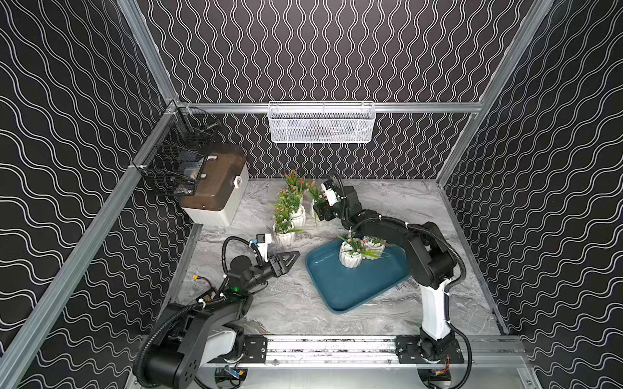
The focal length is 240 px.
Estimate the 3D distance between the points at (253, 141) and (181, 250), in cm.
56.7
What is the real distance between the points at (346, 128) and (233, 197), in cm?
53.3
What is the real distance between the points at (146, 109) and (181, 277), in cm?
61.6
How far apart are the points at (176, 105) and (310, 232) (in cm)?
71.6
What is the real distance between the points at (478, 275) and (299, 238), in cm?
73.5
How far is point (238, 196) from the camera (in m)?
1.080
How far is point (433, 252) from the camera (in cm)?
57.3
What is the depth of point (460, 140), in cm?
105.9
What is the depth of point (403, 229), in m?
0.605
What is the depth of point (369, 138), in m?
0.943
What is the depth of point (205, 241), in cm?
100.4
